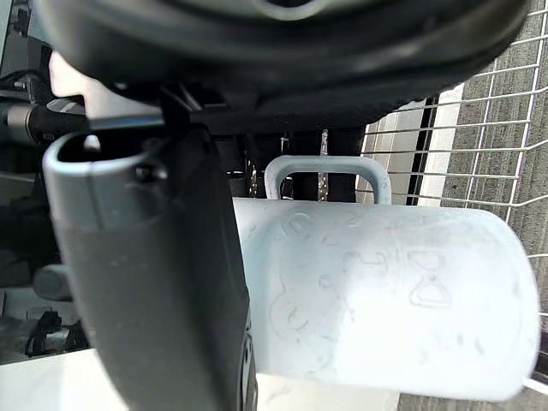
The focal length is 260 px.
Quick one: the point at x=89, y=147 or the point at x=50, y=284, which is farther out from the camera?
the point at x=50, y=284

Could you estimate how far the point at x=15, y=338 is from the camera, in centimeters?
13.2 centimetres

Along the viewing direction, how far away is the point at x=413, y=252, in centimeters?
8.2 centimetres

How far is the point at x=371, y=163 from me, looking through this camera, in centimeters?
12.1 centimetres

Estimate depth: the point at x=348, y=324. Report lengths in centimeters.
7.9 centimetres

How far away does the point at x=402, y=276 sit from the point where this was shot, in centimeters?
8.0 centimetres

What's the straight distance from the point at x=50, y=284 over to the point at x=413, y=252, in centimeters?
17.8 centimetres

